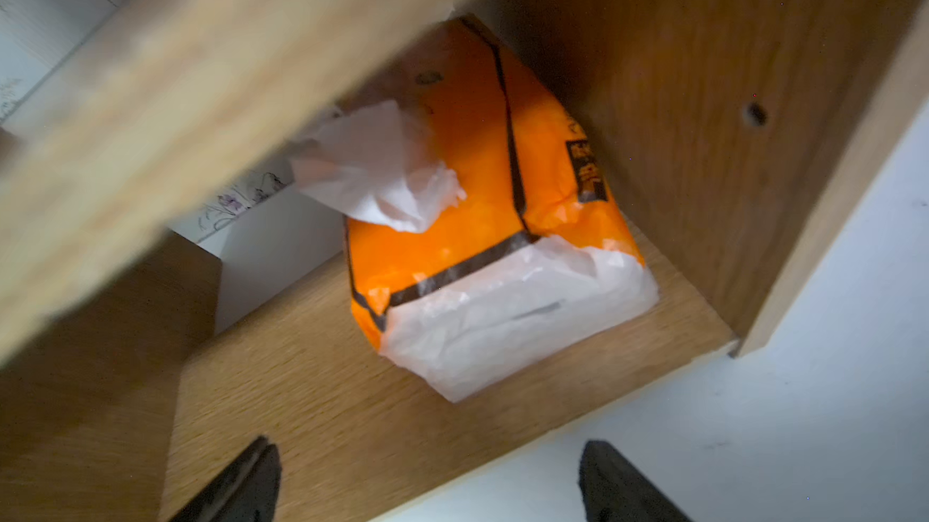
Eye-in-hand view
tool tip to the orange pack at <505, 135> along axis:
2.7 inches
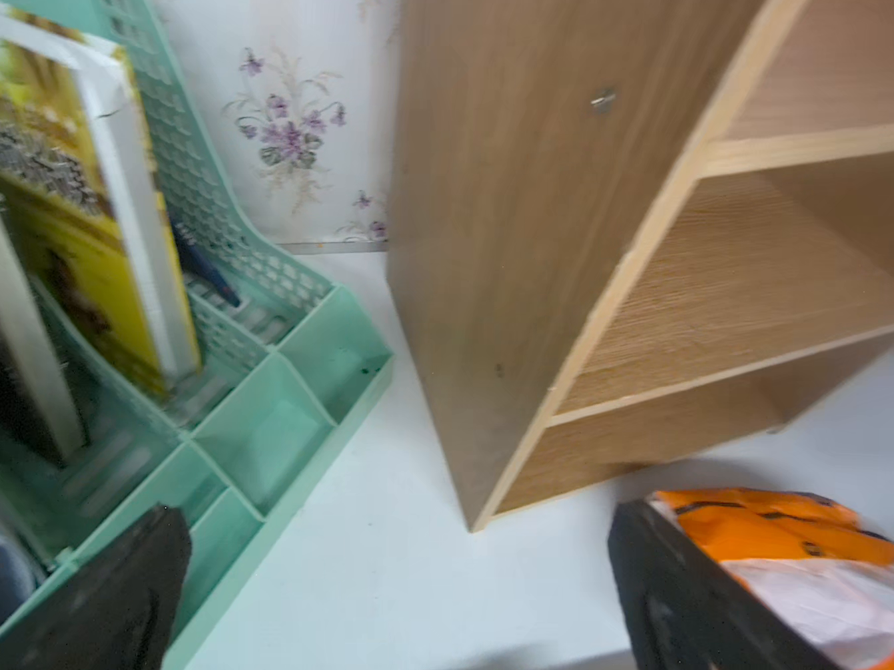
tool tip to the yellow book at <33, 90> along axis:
8.1 inches
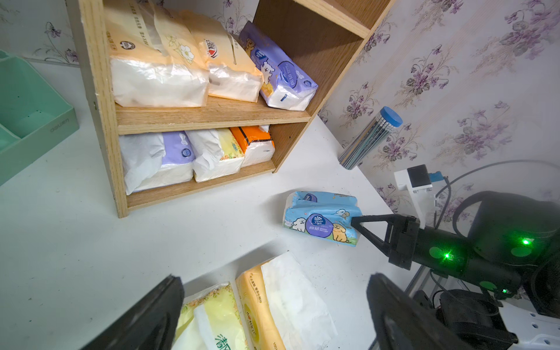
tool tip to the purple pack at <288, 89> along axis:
10.7 inches
